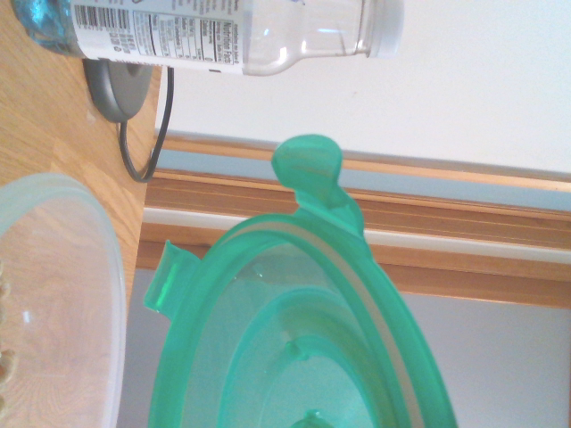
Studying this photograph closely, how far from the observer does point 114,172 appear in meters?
0.462

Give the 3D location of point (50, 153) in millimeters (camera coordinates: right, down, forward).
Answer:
(-146, -34, 337)

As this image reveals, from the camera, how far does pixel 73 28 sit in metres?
0.279

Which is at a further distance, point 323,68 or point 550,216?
point 550,216

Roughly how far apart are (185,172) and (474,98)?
1.022 metres

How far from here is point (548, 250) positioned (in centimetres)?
176.0

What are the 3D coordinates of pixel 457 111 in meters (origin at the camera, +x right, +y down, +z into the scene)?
(0.257, -0.148, 0.822)

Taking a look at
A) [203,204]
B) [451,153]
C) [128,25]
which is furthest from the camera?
[203,204]

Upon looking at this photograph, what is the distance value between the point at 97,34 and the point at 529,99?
67.8 cm

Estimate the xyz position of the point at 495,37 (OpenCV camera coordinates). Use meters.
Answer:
(0.256, -0.211, 0.670)

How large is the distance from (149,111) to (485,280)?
154.2cm

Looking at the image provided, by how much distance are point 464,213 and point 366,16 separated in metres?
1.568

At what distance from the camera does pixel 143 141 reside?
540 millimetres

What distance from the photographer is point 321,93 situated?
0.794 metres

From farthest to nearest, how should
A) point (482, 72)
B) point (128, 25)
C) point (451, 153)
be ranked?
point (451, 153)
point (482, 72)
point (128, 25)

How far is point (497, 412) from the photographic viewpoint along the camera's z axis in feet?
5.511

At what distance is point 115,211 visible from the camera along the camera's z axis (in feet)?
1.572

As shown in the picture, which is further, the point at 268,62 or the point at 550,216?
the point at 550,216

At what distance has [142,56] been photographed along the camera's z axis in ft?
0.949

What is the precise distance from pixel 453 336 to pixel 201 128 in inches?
47.64

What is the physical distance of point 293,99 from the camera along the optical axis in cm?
81.2

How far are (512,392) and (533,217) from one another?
0.558 meters

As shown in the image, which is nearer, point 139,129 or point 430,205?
point 139,129
